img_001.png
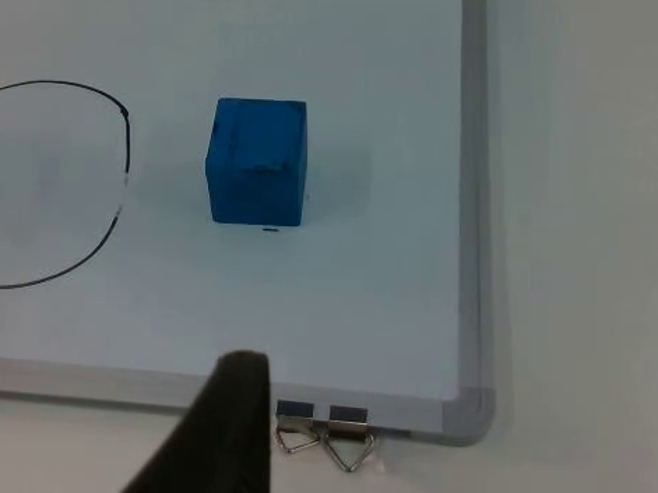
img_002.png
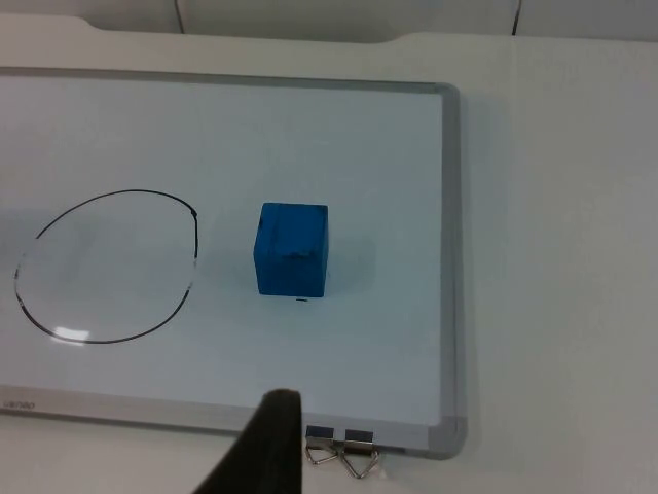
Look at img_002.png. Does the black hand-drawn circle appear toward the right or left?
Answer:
Left.
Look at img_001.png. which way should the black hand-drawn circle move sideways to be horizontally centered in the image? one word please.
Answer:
Right.
